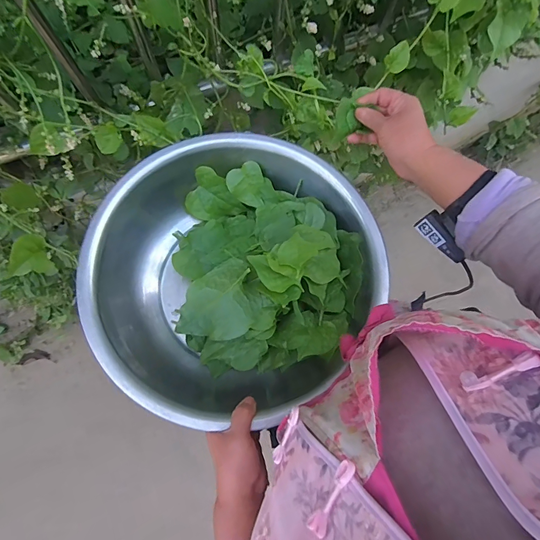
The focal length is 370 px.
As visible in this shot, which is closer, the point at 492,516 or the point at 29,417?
the point at 492,516

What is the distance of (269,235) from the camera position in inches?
18.81

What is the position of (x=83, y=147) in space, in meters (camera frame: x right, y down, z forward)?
(-0.326, -0.215, 0.643)

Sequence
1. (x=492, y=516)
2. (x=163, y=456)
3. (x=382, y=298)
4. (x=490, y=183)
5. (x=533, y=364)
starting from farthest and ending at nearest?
1. (x=163, y=456)
2. (x=382, y=298)
3. (x=490, y=183)
4. (x=533, y=364)
5. (x=492, y=516)

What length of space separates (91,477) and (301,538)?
1.455 meters

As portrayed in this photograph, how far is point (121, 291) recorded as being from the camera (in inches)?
18.97

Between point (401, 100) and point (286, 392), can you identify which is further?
point (286, 392)

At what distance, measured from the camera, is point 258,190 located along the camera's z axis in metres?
0.532

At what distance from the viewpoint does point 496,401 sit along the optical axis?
0.223m

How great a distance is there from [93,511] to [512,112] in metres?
2.057

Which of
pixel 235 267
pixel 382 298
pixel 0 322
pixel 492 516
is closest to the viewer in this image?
pixel 492 516

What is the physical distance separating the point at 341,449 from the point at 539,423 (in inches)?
4.68

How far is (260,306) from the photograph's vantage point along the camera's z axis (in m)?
0.469

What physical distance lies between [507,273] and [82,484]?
1.568 m

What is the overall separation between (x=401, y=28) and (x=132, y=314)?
698 mm

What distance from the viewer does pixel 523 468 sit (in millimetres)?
193

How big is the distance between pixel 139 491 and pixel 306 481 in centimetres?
144.4

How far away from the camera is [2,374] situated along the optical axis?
1.302 metres

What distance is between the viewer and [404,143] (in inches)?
16.82

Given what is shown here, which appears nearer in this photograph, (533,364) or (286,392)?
(533,364)

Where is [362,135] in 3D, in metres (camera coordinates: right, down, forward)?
(0.121, -0.176, 0.481)

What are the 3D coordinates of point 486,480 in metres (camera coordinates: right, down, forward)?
(0.116, 0.114, 0.198)

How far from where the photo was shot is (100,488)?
137.3 centimetres
